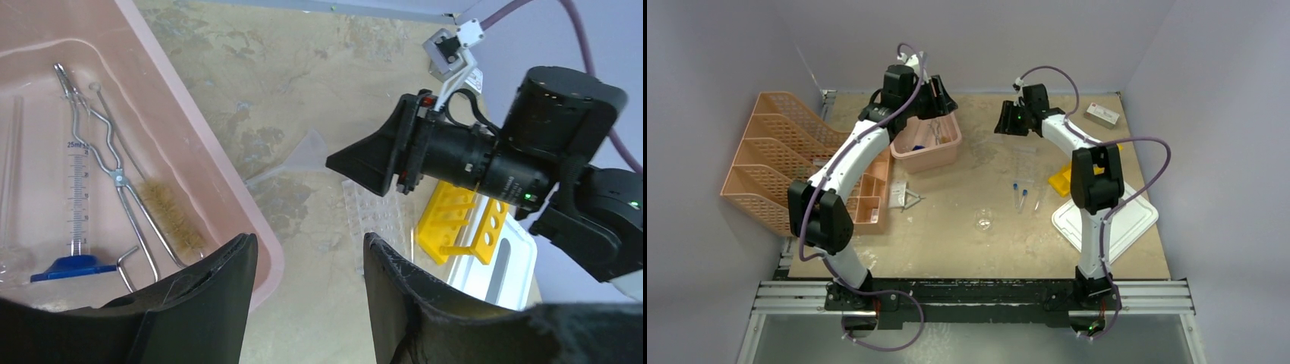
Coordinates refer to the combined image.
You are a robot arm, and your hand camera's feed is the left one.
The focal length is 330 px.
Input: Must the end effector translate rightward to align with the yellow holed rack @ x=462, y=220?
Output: Yes.
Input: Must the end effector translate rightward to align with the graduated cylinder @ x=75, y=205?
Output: No.
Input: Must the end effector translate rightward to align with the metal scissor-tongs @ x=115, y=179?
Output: No.
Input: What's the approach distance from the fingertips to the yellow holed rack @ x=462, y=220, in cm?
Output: Around 22.7 cm to go.
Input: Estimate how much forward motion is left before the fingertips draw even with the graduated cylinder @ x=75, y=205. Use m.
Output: 0.110 m forward.
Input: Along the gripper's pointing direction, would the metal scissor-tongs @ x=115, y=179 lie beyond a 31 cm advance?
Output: No.
